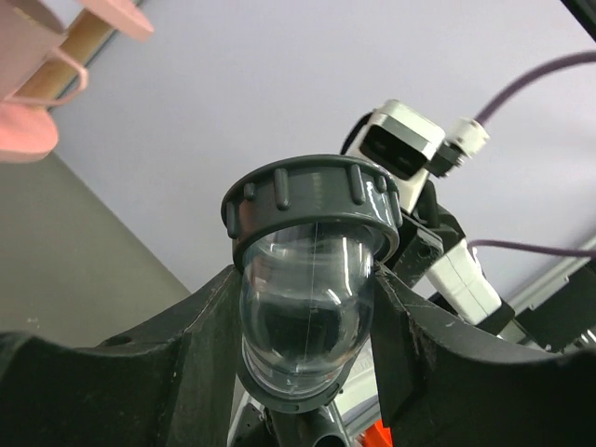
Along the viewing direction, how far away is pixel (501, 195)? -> Estimated at 75 cm.
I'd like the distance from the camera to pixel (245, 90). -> That's 75 cm.
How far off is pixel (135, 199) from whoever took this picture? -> The camera is 81 cm from pixel (135, 199).
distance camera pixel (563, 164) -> Maybe 73 cm.
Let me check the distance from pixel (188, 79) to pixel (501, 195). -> approx 69 cm
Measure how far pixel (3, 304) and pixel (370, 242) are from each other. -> Estimated: 50 cm.
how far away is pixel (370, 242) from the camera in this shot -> 13 cm, roughly.
